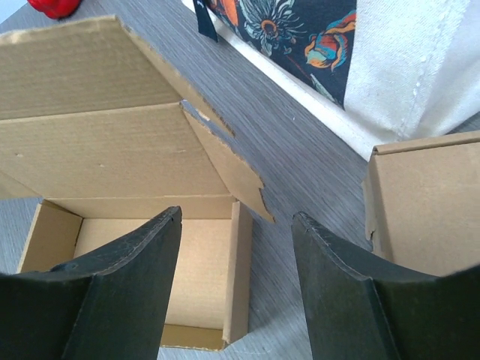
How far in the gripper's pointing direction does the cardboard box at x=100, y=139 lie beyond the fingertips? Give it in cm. 3.5
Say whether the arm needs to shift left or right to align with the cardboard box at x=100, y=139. left
